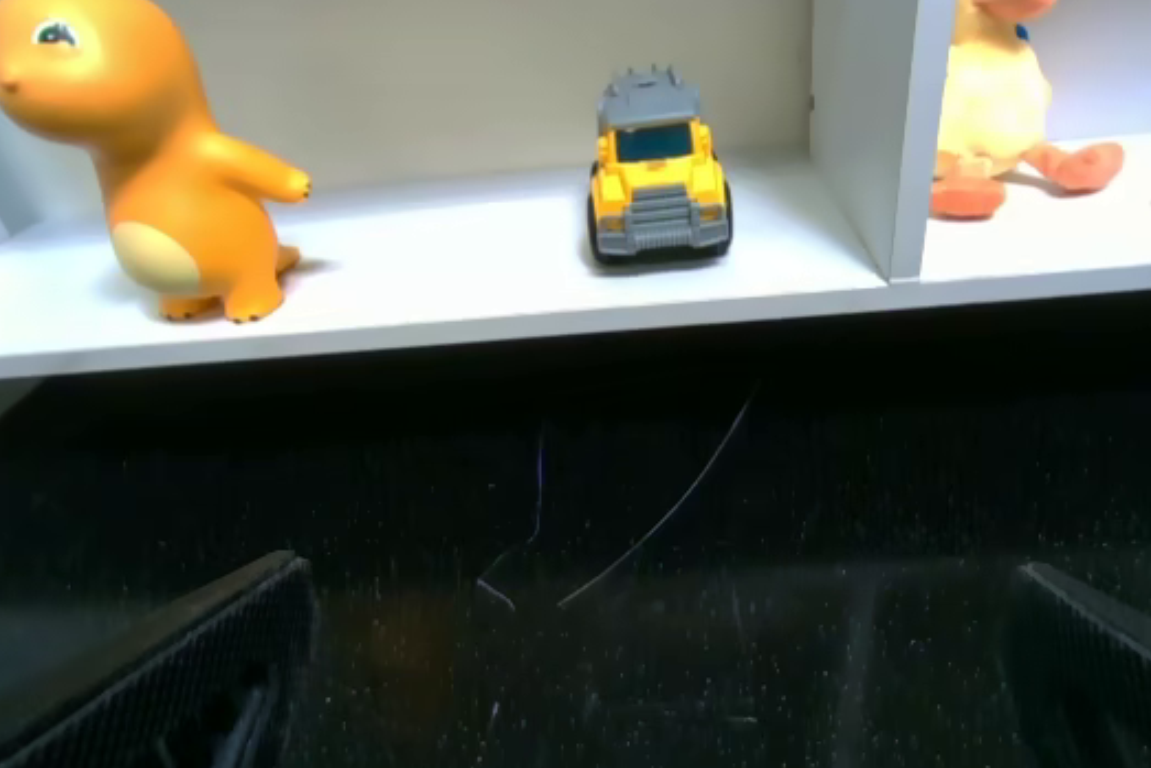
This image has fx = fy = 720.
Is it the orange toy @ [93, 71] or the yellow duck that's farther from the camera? the yellow duck
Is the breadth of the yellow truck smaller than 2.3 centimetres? no
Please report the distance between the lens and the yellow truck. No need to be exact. about 30 centimetres
